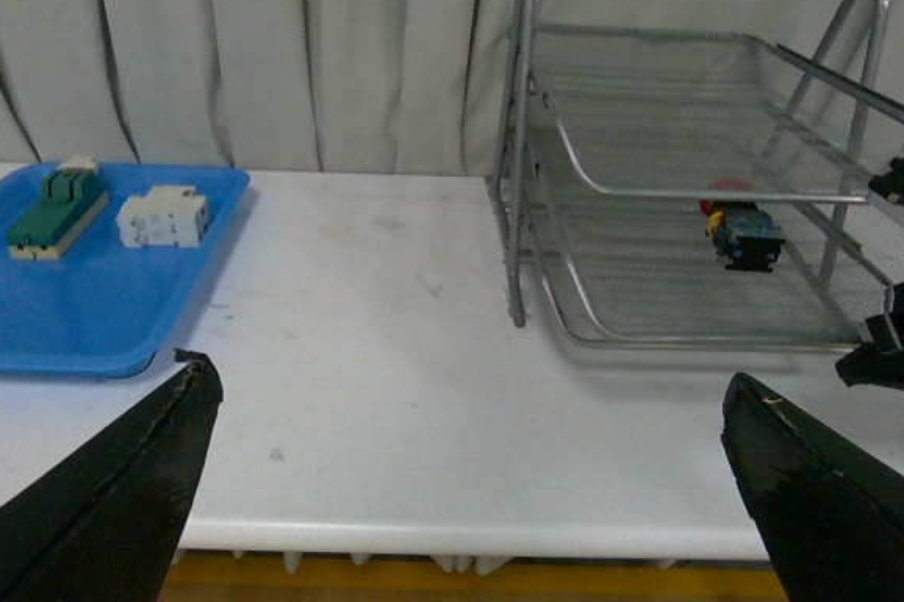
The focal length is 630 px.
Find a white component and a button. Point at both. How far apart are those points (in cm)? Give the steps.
White component: pixel (161, 216), depth ≈ 61.1 cm
Button: pixel (740, 233), depth ≈ 51.8 cm
Offset across the image ≈ 51.9 cm
Depth offset = 61.1 - 51.8 = 9.3 cm
Straight-line distance = sqrt(offset across the image^2 + depth offset^2) = sqrt(51.9^2 + 9.3^2) = 52.7 cm
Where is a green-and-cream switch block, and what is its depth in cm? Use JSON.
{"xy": [57, 207], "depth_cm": 64.0}
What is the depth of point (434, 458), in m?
0.404
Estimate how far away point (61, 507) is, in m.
0.067
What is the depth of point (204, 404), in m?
0.095
